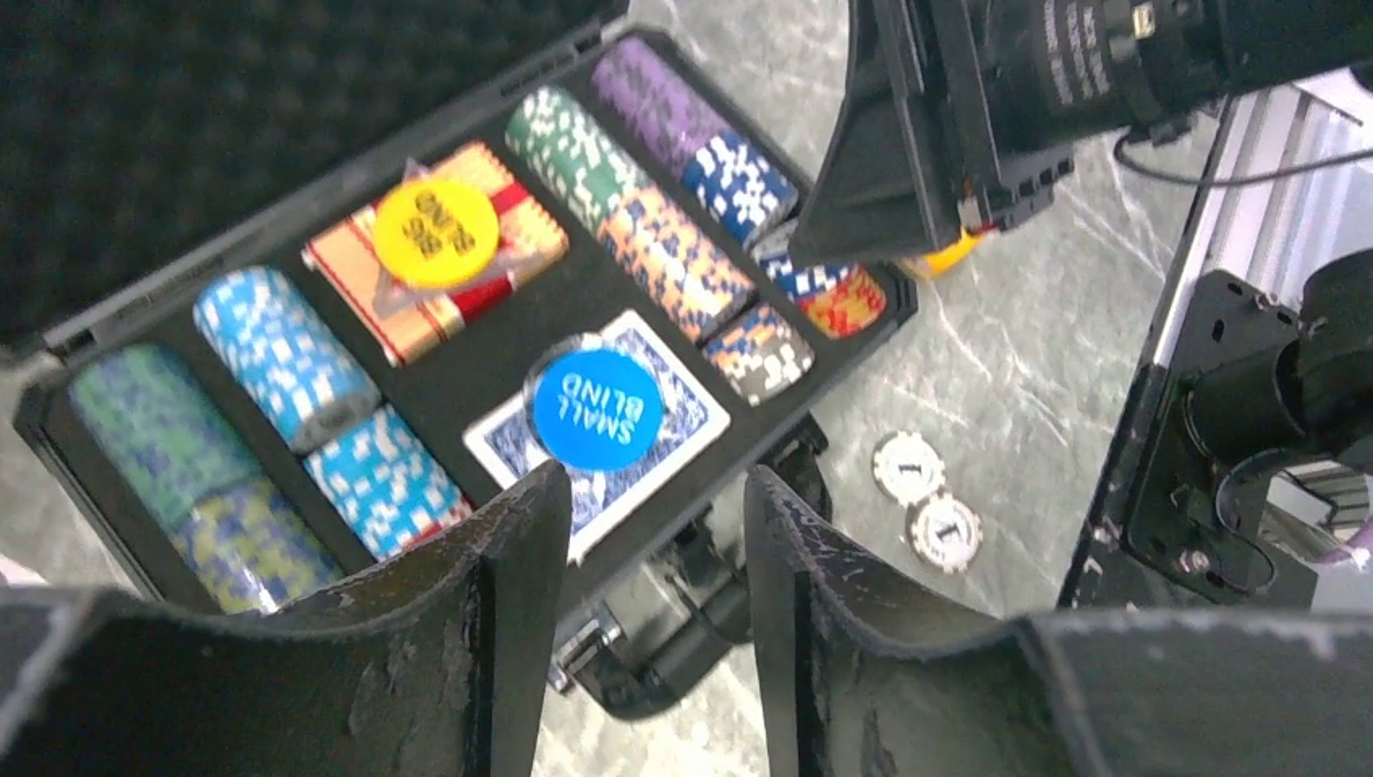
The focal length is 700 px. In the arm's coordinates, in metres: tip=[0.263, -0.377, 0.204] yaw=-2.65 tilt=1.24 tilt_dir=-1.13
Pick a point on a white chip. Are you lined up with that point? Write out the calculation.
White chip: pixel (907, 468)
Spot straight below the gripper: (614, 555)
Gap right in the image ≈ 0.153 m
Gap up in the image ≈ 0.055 m
Image right, in the arm's axes = (cos(yaw), sin(yaw)) = (cos(-2.65), sin(-2.65)) = (-0.882, -0.472)
Image up, in the arm's axes = (-sin(yaw), cos(yaw)) = (0.472, -0.882)
Move = gap right * image right + gap up * image up = 0.153 * (-0.882, -0.472) + 0.055 * (0.472, -0.882) = (-0.109, -0.121) m
Target = tip + move = (0.263, -0.377) + (-0.109, -0.121) = (0.154, -0.498) m
Distance to move = sqrt((-0.109)^2 + (-0.121)^2) = 0.163 m
Lined up (within 0.02 m)? 0.163 >= 0.02, so no
